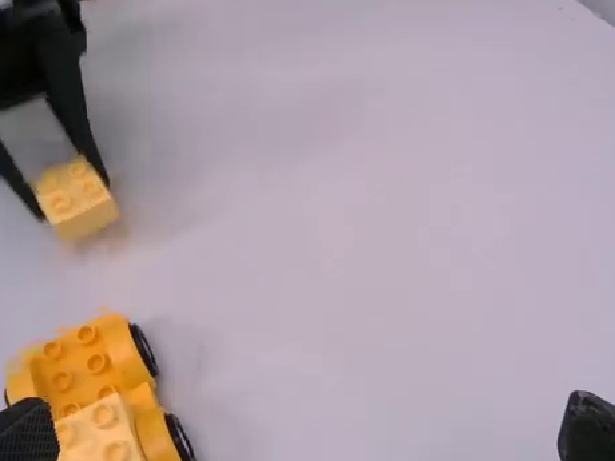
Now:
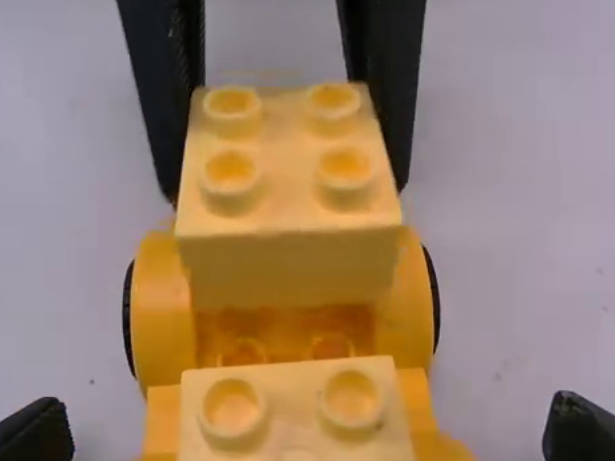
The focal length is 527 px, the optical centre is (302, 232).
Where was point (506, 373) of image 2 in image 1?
[206, 363]
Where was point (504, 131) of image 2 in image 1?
[195, 217]
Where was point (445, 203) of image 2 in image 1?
[168, 279]
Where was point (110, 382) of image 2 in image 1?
hidden
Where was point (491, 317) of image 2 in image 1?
[197, 337]
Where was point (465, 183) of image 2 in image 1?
[177, 262]
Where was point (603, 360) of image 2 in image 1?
[249, 338]
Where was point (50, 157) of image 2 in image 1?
out of view
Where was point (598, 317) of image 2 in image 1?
[247, 317]
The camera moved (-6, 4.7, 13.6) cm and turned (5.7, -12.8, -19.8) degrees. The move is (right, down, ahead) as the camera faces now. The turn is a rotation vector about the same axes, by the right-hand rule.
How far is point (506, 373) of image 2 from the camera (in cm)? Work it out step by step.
In image 1: (206, 363)
Lens distortion: small
With the camera's turn undone = (206, 363) rotated by (-5.7, 12.8, 19.8) degrees = (274, 395)
Shift in x = 274 − 506 = -232 px
Pixels from centre = 274 − 302 = -28 px
Depth = (focal length × move right − pixels from centre × move ahead) ÷ shift = (527 × (-6) − (-28) × 13.6) ÷ (-232) = (-3162 − (-380.8)) ÷ (-232) = -2781.2 ÷ (-232) = 12.0 cm
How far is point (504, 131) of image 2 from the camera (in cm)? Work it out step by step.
In image 1: (195, 217)
Lens distortion: small
With the camera's turn undone = (195, 217) rotated by (-5.7, 12.8, 19.8) degrees = (314, 254)
Shift in x = 314 − 504 = -190 px
Pixels from centre = 314 − 302 = 12 px
Depth = (focal length × move right − pixels from centre × move ahead) ÷ shift = (527 × (-6) − 12 × 13.6) ÷ (-190) = (-3162 − 163.2) ÷ (-190) = -3325.2 ÷ (-190) = 17.5 cm
